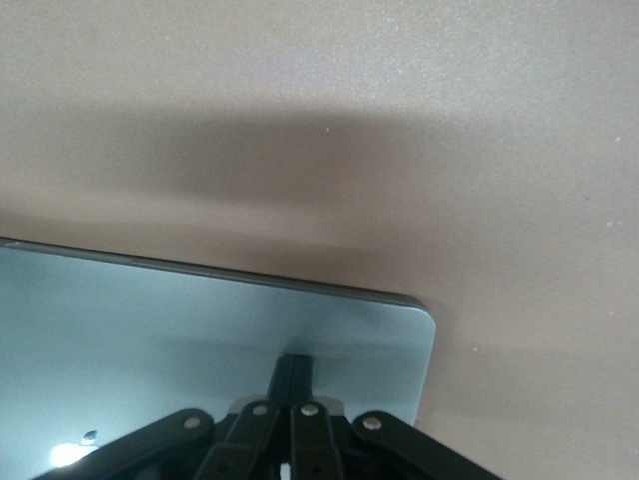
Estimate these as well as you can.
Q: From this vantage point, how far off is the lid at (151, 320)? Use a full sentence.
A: The camera sees the lid at (151, 320) at a depth of 16.0 cm.
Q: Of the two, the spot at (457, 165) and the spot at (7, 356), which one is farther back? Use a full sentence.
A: From the camera's viewpoint, the farther of the spot at (457, 165) and the spot at (7, 356) is the spot at (7, 356).
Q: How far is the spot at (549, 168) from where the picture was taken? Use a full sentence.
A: The distance from the camera to the spot at (549, 168) is 13.8 cm.
